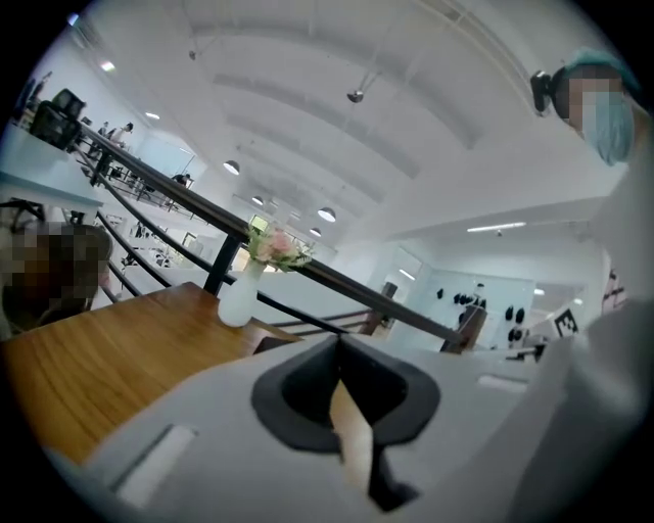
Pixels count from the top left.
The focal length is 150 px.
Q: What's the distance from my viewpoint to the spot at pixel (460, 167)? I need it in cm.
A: Close to 192.4cm.
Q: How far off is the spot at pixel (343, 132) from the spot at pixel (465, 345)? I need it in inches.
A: I get 170.7in.
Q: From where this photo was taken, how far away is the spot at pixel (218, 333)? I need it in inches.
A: Looks like 13.9in.
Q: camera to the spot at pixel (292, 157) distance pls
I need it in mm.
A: Around 4407mm.
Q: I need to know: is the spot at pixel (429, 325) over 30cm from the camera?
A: Yes
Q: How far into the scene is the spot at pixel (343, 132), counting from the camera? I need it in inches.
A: Looks like 117.9in.
